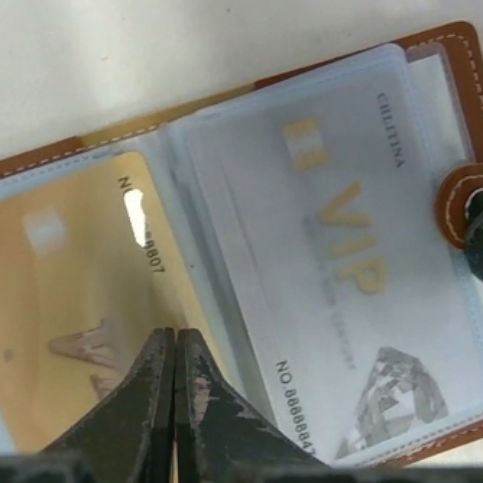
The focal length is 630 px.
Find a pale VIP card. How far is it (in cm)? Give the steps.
Pixel: (368, 328)
Opposite edges: (288, 82), (410, 447)
Apparent size = sqrt((410 - 288)**2 + (447 - 82)**2) = 385 px
Actual size ~ 9.5 cm
Distance from the camera = focal length * actual size / apparent size = 630 * 9.5 / 385 = 15.5 cm
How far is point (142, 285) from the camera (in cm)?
14.8
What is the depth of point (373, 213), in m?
0.151
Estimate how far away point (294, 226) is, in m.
0.149
